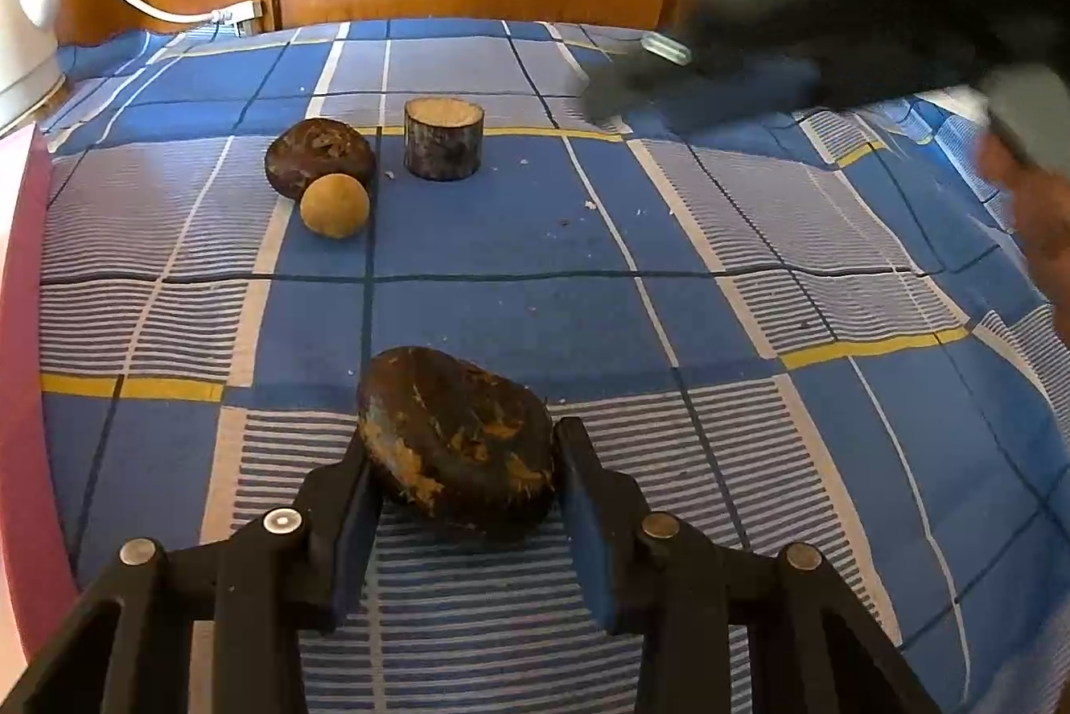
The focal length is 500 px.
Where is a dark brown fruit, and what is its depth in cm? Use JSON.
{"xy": [457, 441], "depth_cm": 9.3}
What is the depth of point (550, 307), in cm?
15.9
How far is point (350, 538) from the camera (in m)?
0.074
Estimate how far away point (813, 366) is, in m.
0.146
